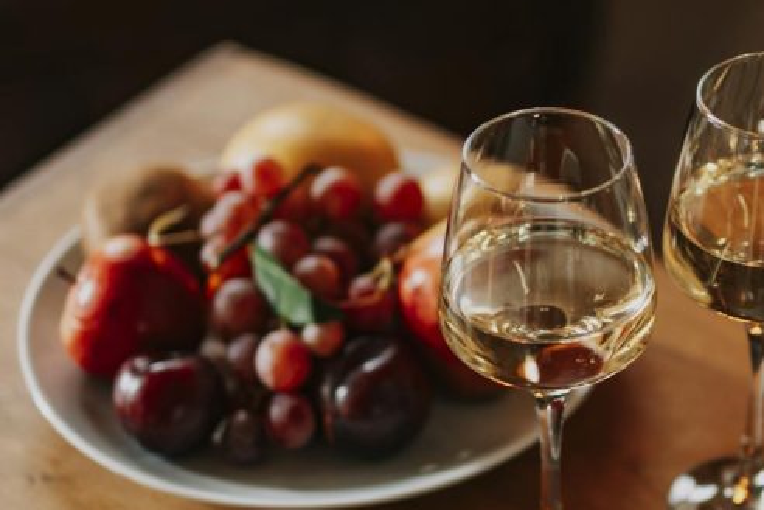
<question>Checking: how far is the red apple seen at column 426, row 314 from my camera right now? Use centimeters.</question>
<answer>113 cm</answer>
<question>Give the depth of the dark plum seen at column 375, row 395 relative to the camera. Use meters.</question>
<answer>1.11 m</answer>
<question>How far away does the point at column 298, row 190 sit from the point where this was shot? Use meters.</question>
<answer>1.18 m</answer>
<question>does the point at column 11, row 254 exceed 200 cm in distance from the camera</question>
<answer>No</answer>
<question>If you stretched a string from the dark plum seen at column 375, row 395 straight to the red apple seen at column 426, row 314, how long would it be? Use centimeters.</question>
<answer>4 cm</answer>
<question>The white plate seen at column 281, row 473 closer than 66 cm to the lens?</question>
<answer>No</answer>
